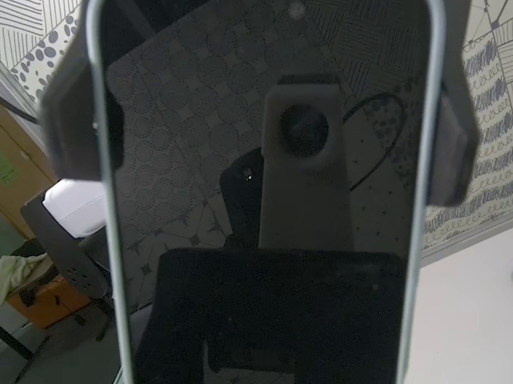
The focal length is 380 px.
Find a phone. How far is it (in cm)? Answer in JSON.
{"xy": [265, 66], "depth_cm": 8.2}
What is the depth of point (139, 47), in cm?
8.3
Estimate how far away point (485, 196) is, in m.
0.68
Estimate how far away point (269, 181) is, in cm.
8.8
